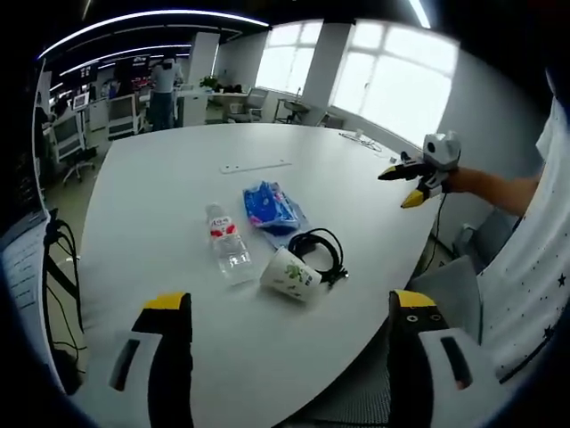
Question: Compared with the spot at pixel (x=362, y=156), is the spot at pixel (x=257, y=77) closer to the camera?
Answer: No.

Question: Estimate the distance from the camera to the spot at pixel (x=156, y=111). (Unit: metres)
Answer: 1.88

Question: Please verify whether the lens is less than 9m from the spot at pixel (x=212, y=70).
Answer: Yes.

Question: In this photo, does the spot at pixel (x=351, y=346) lie less than 0.11m from the point the shot was taken from?
Answer: No.

Question: Which is farther away in this picture, the spot at pixel (x=335, y=213) or the spot at pixel (x=265, y=84)?
Answer: spot at pixel (x=265, y=84)

Question: What distance is there between the spot at pixel (x=362, y=156) and the spot at pixel (x=212, y=70) (metres)?
Answer: 5.82

